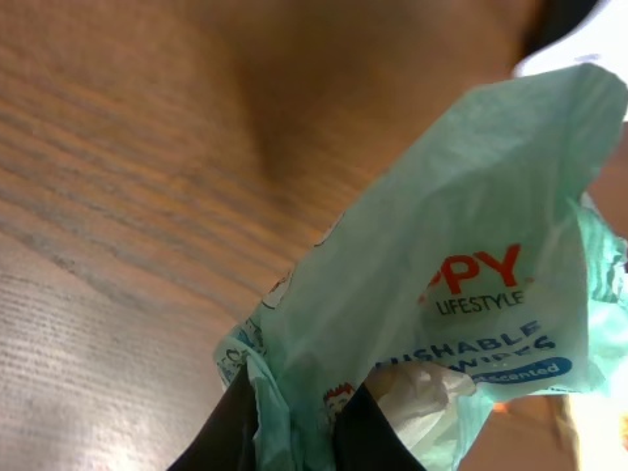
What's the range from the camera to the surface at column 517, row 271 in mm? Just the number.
75
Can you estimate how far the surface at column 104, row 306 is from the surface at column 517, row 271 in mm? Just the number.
186
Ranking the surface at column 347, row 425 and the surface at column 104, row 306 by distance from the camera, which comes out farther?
surface at column 104, row 306
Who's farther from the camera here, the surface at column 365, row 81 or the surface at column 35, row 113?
surface at column 365, row 81
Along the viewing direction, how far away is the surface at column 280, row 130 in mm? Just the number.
214
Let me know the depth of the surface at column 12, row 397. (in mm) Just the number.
190
